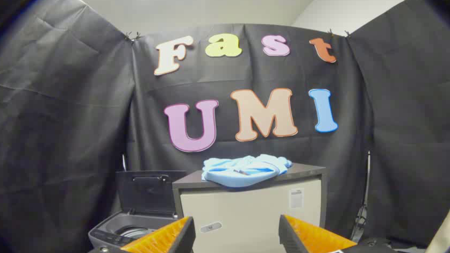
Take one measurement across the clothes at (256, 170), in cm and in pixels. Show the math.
Actual size ~ 20.2 cm
Opposite edges: (202, 175), (289, 168)
Apparent size = sqrt((289 - 202)**2 + (175 - 168)**2) = 87 px
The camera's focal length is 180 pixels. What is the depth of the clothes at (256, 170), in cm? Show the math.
Depth = focal length * actual size / apparent size = 180 * 20.2 / 87 = 41.8 cm
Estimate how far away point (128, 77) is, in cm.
86.8
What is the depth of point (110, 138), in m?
0.738
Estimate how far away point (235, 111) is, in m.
0.916
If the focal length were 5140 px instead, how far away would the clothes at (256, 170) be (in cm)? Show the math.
Depth = focal length * actual size / apparent size = 5140 * 20.2 / 87 = 1193.4 cm
